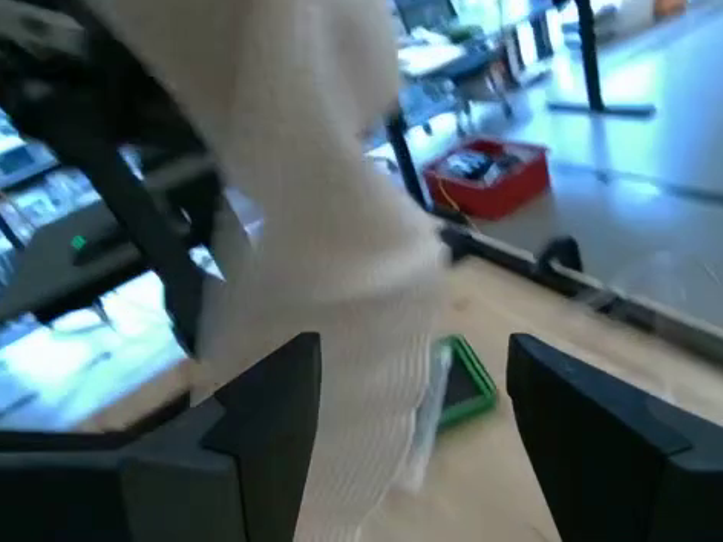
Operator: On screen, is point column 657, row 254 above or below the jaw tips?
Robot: Point column 657, row 254 appears above the jaw tips in the frame.
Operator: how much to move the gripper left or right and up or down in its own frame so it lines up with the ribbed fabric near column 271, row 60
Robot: Aligning the claw with the ribbed fabric near column 271, row 60 in the tool frame takes 3.6 cm left and 6.1 cm up.
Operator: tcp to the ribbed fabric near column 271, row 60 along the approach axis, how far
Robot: Measured along the approach axis, the fingertips are short of the ribbed fabric near column 271, row 60 by 4.4 cm.
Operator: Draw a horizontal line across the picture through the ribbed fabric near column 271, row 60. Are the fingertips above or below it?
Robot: The fingertips appear below the ribbed fabric near column 271, row 60 in the picture.
